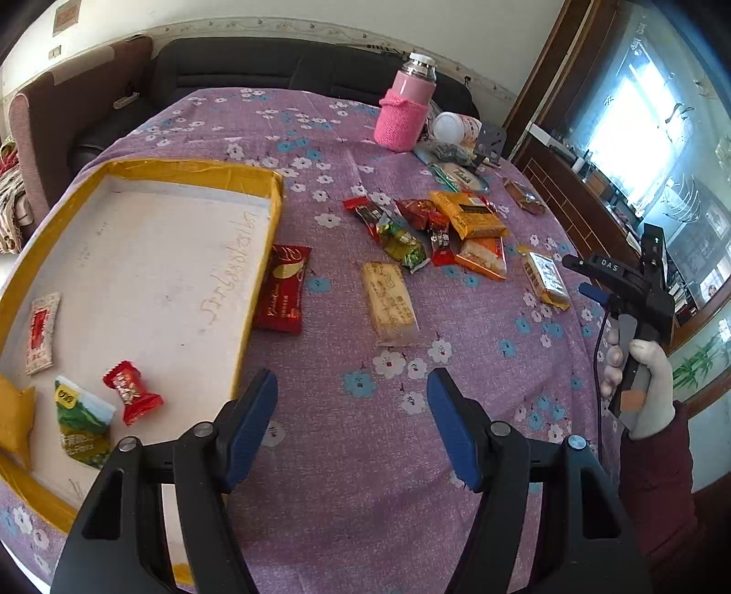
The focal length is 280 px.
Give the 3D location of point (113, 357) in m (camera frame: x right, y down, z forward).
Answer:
(-0.170, 0.041, 0.145)

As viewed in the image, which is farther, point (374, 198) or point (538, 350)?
point (374, 198)

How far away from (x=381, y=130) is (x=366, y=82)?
1.067 m

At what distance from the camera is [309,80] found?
1.065 m

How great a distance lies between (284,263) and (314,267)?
0.099ft

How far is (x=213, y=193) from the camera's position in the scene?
254mm

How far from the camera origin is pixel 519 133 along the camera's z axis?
1266mm

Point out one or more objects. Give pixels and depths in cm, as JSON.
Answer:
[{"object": "tray", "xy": [137, 256], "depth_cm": 19.5}]

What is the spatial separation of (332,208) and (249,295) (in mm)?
147

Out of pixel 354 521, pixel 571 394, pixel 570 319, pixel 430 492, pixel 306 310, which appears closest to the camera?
pixel 354 521

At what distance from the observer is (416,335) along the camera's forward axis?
23.4cm

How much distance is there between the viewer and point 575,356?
0.912 feet

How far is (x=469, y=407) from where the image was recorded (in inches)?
3.42

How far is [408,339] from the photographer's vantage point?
0.230 metres

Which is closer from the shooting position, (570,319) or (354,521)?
(354,521)

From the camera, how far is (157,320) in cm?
17.3

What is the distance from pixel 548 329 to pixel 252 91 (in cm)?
74.0

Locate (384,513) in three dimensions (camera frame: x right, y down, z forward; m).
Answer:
(0.021, 0.137, 0.142)
